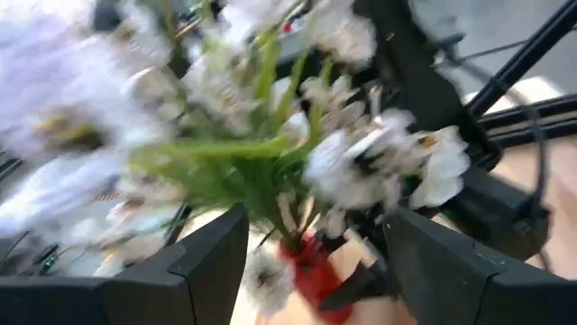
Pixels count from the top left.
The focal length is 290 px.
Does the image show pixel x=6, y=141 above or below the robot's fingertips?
Above.

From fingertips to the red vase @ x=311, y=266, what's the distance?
19.1 centimeters.

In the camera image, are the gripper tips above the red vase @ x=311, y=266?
Yes.

